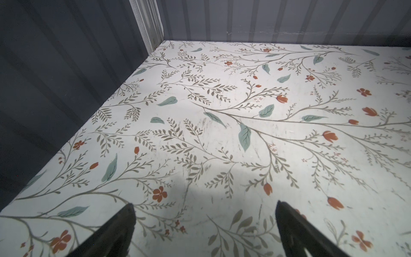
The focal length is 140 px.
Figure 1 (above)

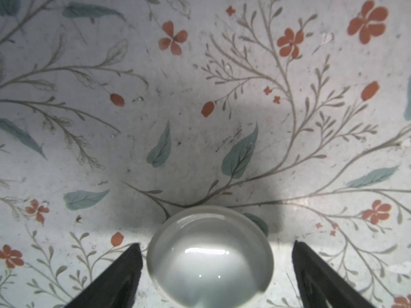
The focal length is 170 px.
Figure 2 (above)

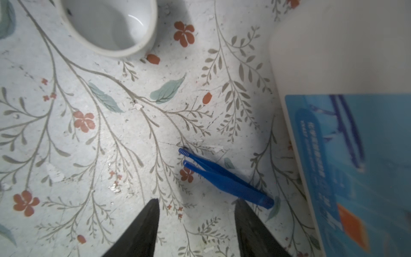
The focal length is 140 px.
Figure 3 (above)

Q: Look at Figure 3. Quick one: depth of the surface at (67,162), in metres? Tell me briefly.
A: It's about 0.109 meters away.
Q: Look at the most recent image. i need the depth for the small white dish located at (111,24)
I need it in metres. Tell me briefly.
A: 0.100 meters.
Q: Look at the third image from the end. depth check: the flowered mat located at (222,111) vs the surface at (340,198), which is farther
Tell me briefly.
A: The flowered mat located at (222,111), by depth.
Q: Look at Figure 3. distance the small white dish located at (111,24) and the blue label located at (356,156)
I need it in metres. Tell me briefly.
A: The distance is about 0.164 meters.
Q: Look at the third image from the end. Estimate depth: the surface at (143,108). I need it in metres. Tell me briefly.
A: Around 0.226 meters.
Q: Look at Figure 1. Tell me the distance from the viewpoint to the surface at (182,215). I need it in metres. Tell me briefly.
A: Looks like 0.131 meters.
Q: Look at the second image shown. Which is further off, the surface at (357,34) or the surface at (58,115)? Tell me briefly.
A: The surface at (58,115) is the more distant one.
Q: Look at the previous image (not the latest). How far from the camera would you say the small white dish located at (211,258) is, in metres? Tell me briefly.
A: The small white dish located at (211,258) sits about 0.100 meters away.
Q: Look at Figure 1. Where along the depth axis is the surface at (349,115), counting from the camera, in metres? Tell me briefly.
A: That's 0.183 meters.
